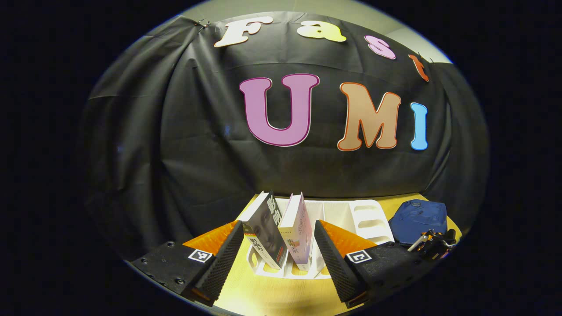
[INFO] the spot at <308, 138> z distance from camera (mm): 537
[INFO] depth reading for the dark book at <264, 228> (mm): 270
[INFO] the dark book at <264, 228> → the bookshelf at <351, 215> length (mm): 249
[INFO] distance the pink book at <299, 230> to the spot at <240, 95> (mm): 563
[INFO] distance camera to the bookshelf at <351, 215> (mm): 340
